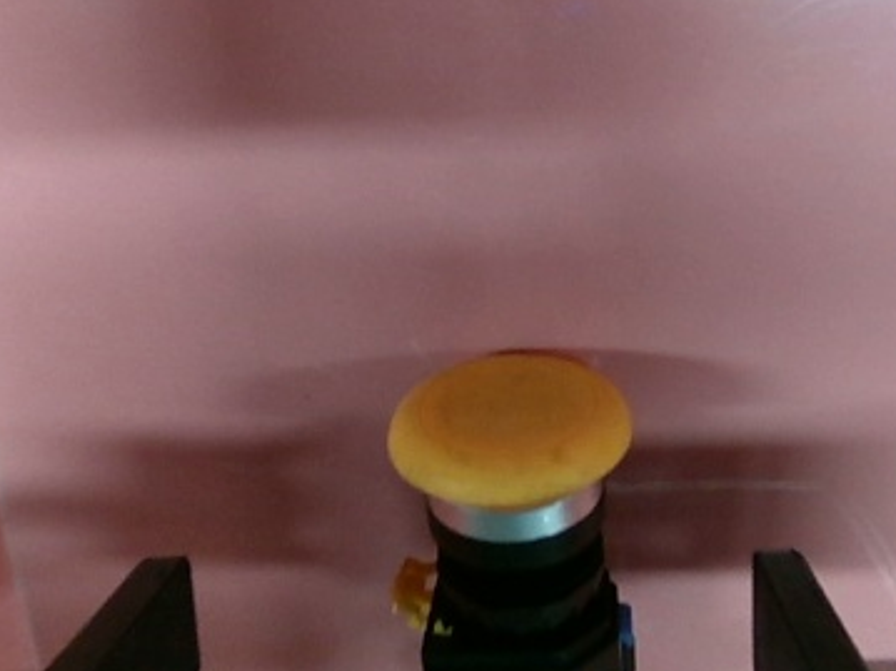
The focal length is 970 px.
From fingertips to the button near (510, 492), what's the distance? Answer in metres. 0.028
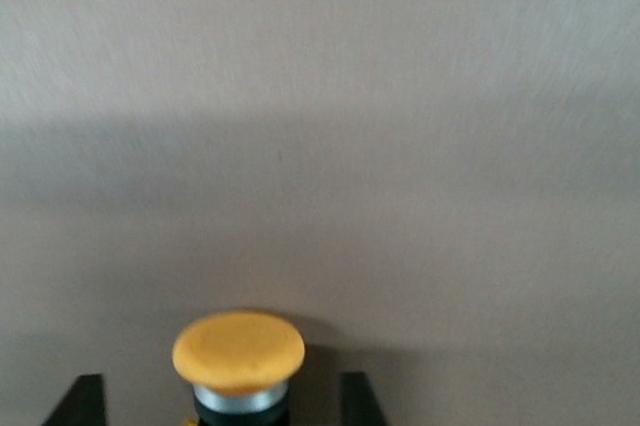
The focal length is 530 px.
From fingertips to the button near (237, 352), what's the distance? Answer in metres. 0.020
